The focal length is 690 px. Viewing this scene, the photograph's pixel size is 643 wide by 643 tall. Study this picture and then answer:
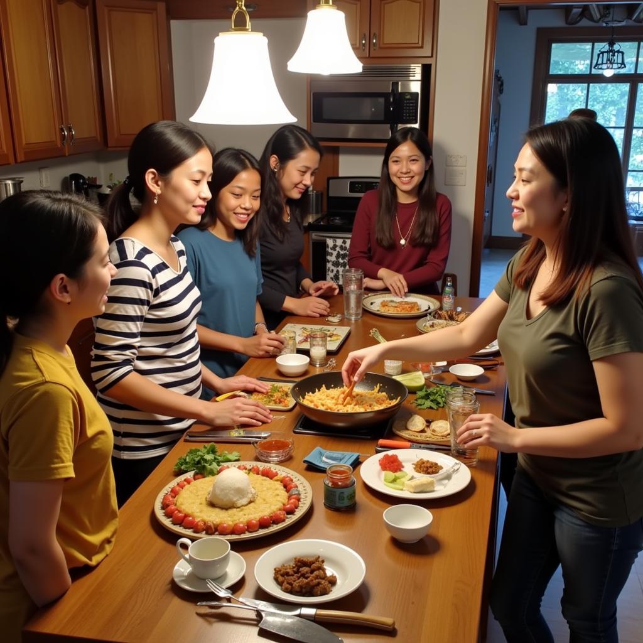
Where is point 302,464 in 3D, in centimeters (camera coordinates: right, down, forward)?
(-5, 36, 171)

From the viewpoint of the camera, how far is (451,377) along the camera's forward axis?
2.27 m

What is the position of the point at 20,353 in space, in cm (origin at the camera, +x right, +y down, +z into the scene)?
(-52, 6, 119)

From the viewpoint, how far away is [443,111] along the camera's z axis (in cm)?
454

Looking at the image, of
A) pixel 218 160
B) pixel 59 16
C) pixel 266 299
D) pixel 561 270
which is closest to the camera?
pixel 561 270

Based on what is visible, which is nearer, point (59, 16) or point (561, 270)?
point (561, 270)

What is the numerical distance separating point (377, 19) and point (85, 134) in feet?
6.73

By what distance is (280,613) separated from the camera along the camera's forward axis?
1.19 metres

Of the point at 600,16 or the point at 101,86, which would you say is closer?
the point at 101,86

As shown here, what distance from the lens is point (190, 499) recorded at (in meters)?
1.49

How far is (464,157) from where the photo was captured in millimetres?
4574

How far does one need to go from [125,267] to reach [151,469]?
1.90ft

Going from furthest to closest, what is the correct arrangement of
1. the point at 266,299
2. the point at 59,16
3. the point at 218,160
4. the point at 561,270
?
1. the point at 59,16
2. the point at 266,299
3. the point at 218,160
4. the point at 561,270

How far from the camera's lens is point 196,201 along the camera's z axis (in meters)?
1.97

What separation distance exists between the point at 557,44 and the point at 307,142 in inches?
272

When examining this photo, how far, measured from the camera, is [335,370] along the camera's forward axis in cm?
232

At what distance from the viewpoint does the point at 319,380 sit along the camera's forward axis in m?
2.07

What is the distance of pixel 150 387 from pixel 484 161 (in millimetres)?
3366

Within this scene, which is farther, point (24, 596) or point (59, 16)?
point (59, 16)

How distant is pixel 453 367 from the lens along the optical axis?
89.9 inches

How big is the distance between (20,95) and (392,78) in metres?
2.27

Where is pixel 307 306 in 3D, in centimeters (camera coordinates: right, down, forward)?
(-6, -6, 294)

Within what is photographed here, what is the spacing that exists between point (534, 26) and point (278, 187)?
22.6 ft
